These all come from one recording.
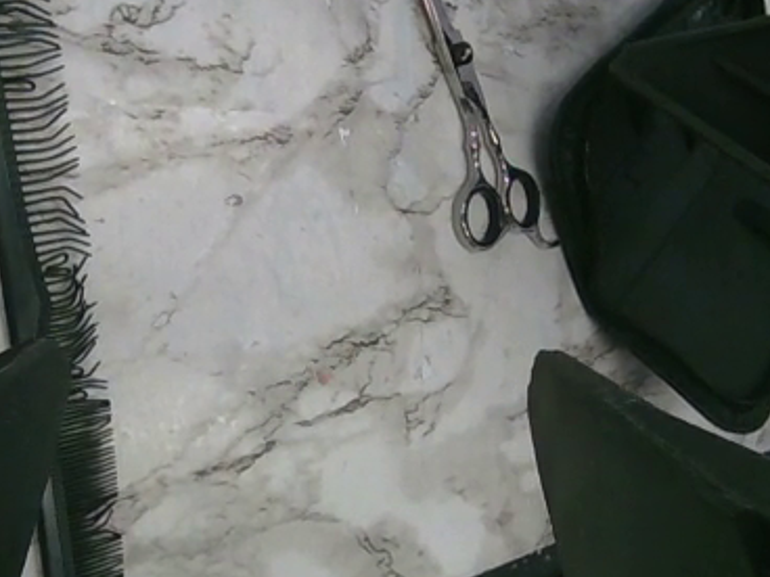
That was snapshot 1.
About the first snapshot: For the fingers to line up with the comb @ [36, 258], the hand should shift 7cm left.
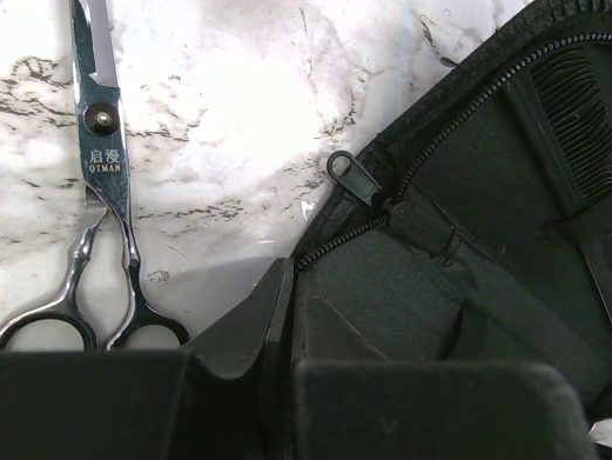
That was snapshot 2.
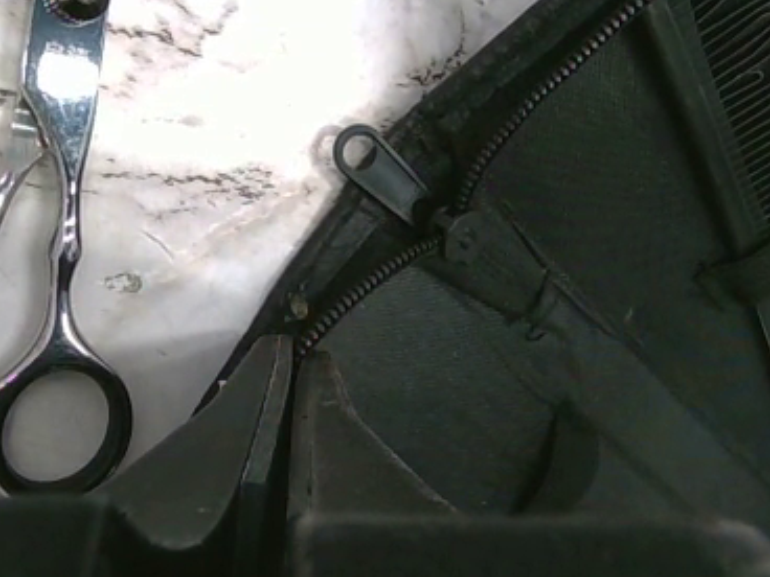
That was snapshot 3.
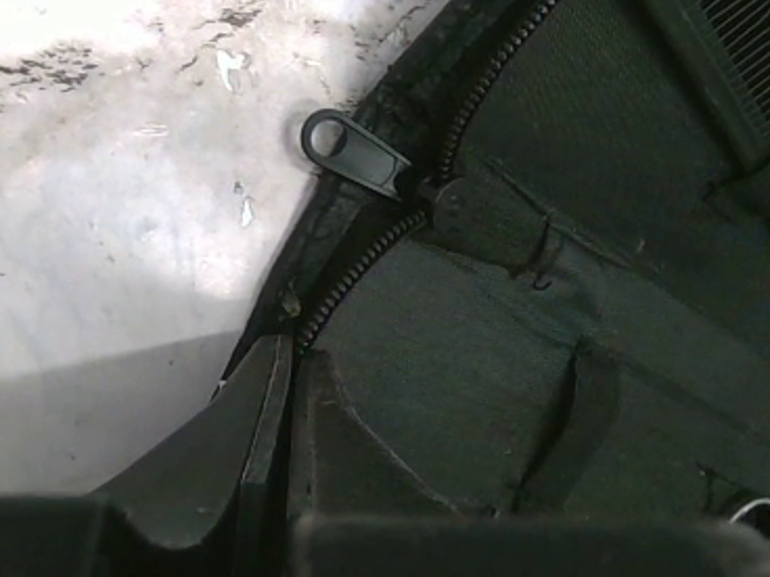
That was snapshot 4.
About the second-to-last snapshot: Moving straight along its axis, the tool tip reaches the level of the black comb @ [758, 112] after 5cm.
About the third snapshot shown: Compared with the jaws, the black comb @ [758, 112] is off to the right.
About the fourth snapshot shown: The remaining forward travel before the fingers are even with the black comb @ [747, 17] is 6cm.
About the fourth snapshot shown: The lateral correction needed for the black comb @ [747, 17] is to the right.
